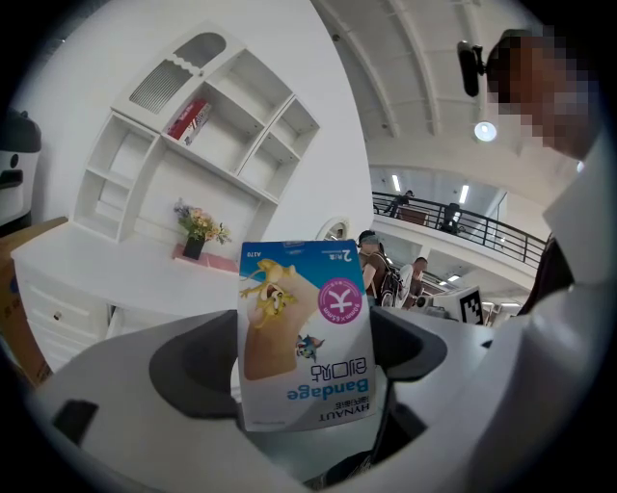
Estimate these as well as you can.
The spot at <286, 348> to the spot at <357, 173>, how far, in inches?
They're about 78.4 inches apart.
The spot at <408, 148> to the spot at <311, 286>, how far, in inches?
They're about 242.0 inches apart.
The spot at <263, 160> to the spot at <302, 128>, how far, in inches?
They're about 15.1 inches apart.
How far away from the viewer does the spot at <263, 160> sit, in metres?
Roughly 0.918 metres from the viewpoint.
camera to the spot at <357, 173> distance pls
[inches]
About 66.9 inches from the camera.
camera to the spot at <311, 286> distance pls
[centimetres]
I'd estimate 9.5 centimetres.
